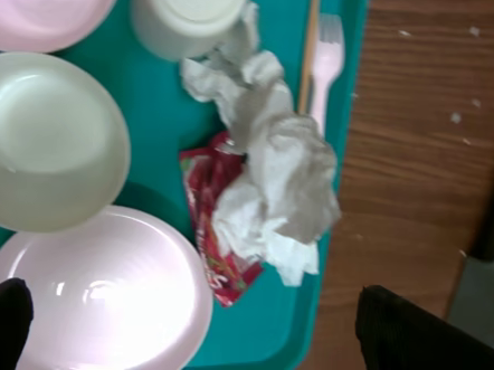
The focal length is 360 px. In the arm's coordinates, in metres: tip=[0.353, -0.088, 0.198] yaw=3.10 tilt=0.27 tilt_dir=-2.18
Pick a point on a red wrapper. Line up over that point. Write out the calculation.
Red wrapper: pixel (210, 163)
Spot straight below the gripper: (158, 153)
Offset right in the image: about 0.039 m
Offset up in the image: about -0.005 m
Image right, in the arm's axes = (cos(yaw), sin(yaw)) = (cos(3.10), sin(3.10)) = (-0.999, 0.042)
Image up, in the arm's axes = (-sin(yaw), cos(yaw)) = (-0.042, -0.999)
Move = offset right * image right + offset up * image up = 0.039 * (-0.999, 0.042) + (-0.005) * (-0.042, -0.999) = (-0.039, 0.007) m
Goal = tip + move = (0.353, -0.088) + (-0.039, 0.007) = (0.314, -0.081) m
Distance to move = sqrt((-0.039)^2 + 0.007^2) = 0.040 m
Lined up to begin with (within 0.02 m)? 0.040 >= 0.02, so no
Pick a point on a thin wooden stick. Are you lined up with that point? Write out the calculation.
Thin wooden stick: pixel (310, 49)
Spot straight below the gripper: (158, 153)
Offset right in the image: about 0.120 m
Offset up in the image: about 0.081 m
Image right, in the arm's axes = (cos(yaw), sin(yaw)) = (cos(3.10), sin(3.10)) = (-0.999, 0.042)
Image up, in the arm's axes = (-sin(yaw), cos(yaw)) = (-0.042, -0.999)
Move = offset right * image right + offset up * image up = 0.120 * (-0.999, 0.042) + 0.081 * (-0.042, -0.999) = (-0.123, -0.076) m
Goal = tip + move = (0.353, -0.088) + (-0.123, -0.076) = (0.230, -0.164) m
Distance to move = sqrt((-0.123)^2 + (-0.076)^2) = 0.145 m
Lined up (within 0.02 m)? 0.145 >= 0.02, so no
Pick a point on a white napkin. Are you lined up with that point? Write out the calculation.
White napkin: pixel (277, 209)
Spot straight below the gripper: (158, 153)
Offset right in the image: about 0.077 m
Offset up in the image: about -0.028 m
Image right, in the arm's axes = (cos(yaw), sin(yaw)) = (cos(3.10), sin(3.10)) = (-0.999, 0.042)
Image up, in the arm's axes = (-sin(yaw), cos(yaw)) = (-0.042, -0.999)
Move = offset right * image right + offset up * image up = 0.077 * (-0.999, 0.042) + (-0.028) * (-0.042, -0.999) = (-0.076, 0.031) m
Goal = tip + move = (0.353, -0.088) + (-0.076, 0.031) = (0.277, -0.057) m
Distance to move = sqrt((-0.076)^2 + 0.031^2) = 0.082 m
Lined up (within 0.02 m)? 0.082 >= 0.02, so no
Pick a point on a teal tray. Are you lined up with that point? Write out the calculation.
Teal tray: pixel (259, 330)
Spot straight below the gripper: (158, 153)
Offset right in the image: about 0.097 m
Offset up in the image: about -0.180 m
Image right, in the arm's axes = (cos(yaw), sin(yaw)) = (cos(3.10), sin(3.10)) = (-0.999, 0.042)
Image up, in the arm's axes = (-sin(yaw), cos(yaw)) = (-0.042, -0.999)
Move = offset right * image right + offset up * image up = 0.097 * (-0.999, 0.042) + (-0.180) * (-0.042, -0.999) = (-0.089, 0.184) m
Goal = tip + move = (0.353, -0.088) + (-0.089, 0.184) = (0.264, 0.096) m
Distance to move = sqrt((-0.089)^2 + 0.184^2) = 0.204 m
Lined up (within 0.02 m)? 0.204 >= 0.02, so no
